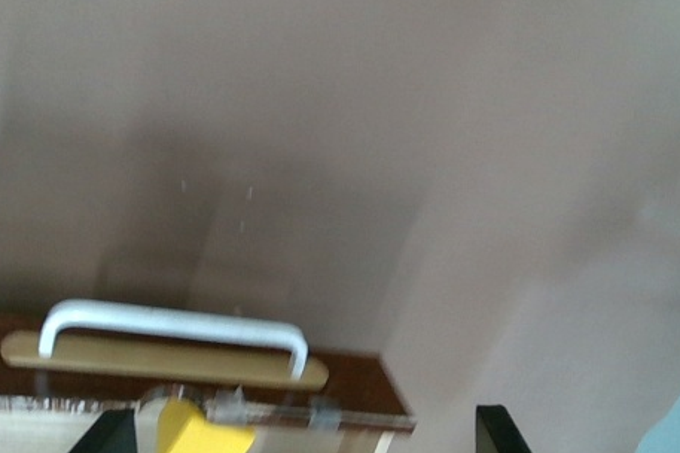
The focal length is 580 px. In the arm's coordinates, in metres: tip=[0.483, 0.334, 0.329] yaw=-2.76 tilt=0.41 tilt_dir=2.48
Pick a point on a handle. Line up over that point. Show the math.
Handle: pixel (70, 315)
Where the gripper would land: (236, 98)
Error right in the image ~ -0.112 m
Error up in the image ~ -0.079 m
Image right, in the arm's axes = (cos(yaw), sin(yaw)) = (cos(-2.76), sin(-2.76)) = (-0.928, -0.372)
Image up, in the arm's axes = (-sin(yaw), cos(yaw)) = (0.372, -0.928)
Move = error right * image right + error up * image up = -0.112 * (-0.928, -0.372) + (-0.079) * (0.372, -0.928) = (0.075, 0.115) m
New position = tip + move = (0.483, 0.334) + (0.075, 0.115) = (0.558, 0.449) m
Length of the move = sqrt(0.075**2 + 0.115**2) = 0.137 m
Lined up before the move (within 0.02 m)? 0.137 >= 0.02, so no
